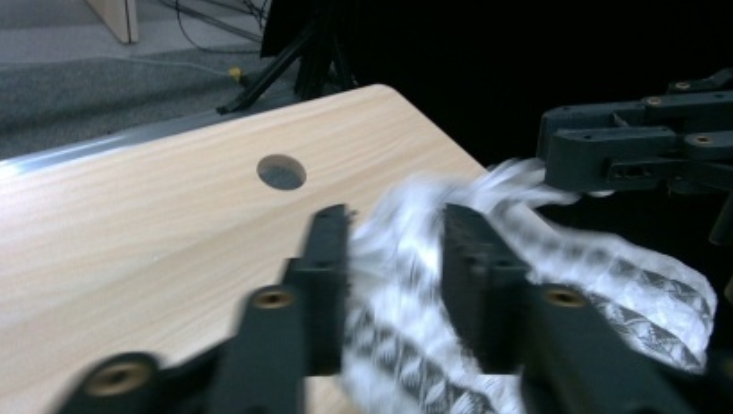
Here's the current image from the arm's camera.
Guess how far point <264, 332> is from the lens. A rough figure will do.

It's 6 cm away.

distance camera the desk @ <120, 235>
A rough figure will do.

29 cm from the camera.

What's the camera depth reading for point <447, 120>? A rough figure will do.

117 cm or so.

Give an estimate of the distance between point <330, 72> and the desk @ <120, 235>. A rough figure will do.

Just about 128 cm.

